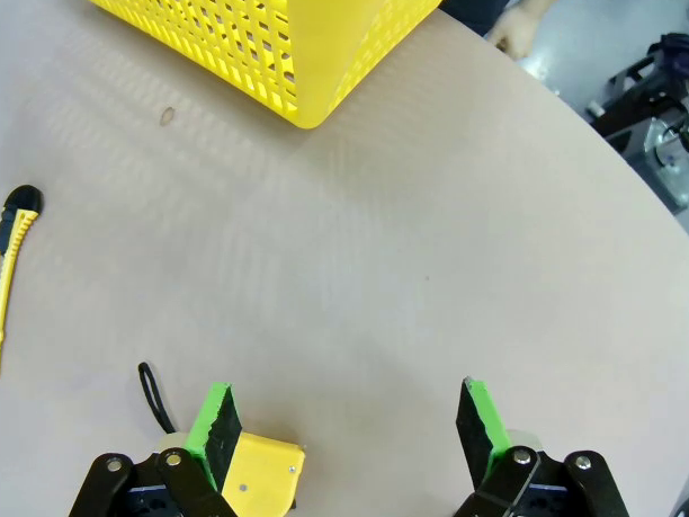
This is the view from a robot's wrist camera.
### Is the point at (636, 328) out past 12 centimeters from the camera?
yes

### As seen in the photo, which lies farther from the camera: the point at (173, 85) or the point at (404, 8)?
the point at (173, 85)

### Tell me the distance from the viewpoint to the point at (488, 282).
27.4 centimeters

